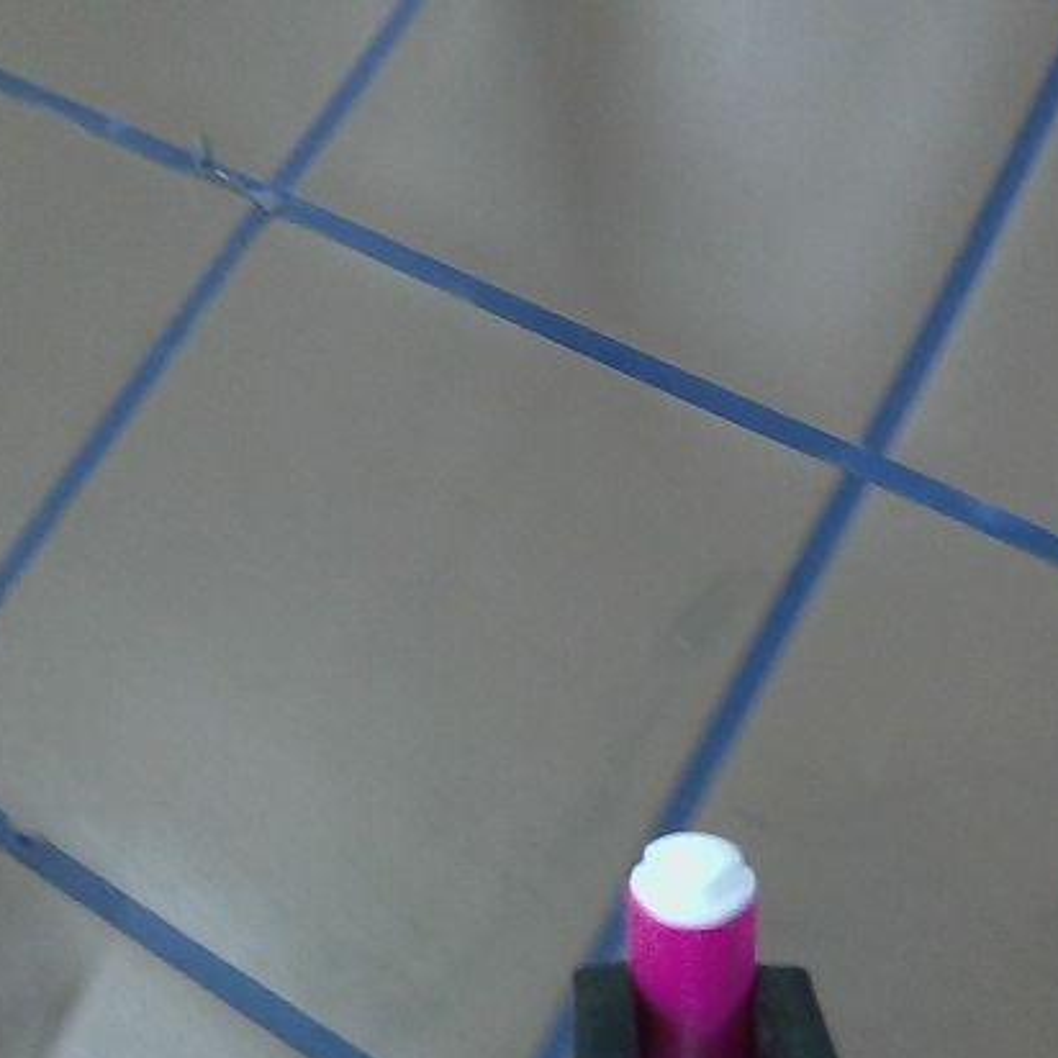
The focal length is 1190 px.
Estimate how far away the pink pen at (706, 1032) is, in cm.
15.0
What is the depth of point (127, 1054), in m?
0.36
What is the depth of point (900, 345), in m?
0.39
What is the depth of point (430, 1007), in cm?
35.0
